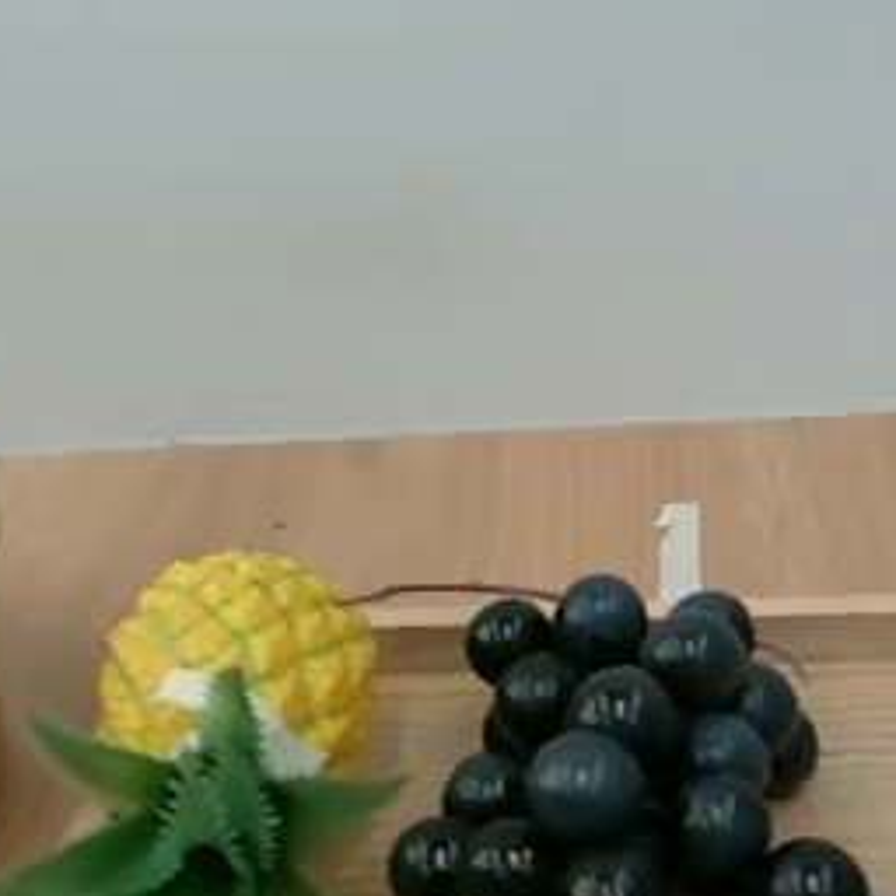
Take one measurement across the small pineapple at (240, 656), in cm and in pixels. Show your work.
Real size ~ 5.7 cm
Opposite edges: (105, 646), (377, 667)
Apparent size = sqrt((377 - 105)**2 + (667 - 646)**2) = 273 px
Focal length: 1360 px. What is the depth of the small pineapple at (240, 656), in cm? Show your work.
Depth = focal length * real size / apparent size = 1360 * 5.7 / 273 = 28.4 cm
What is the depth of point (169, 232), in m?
0.45
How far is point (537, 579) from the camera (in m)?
0.40
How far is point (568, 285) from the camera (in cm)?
45.3
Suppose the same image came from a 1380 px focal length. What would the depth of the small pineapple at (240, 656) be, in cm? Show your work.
Depth = focal length * real size / apparent size = 1380 * 5.7 / 273 = 28.8 cm
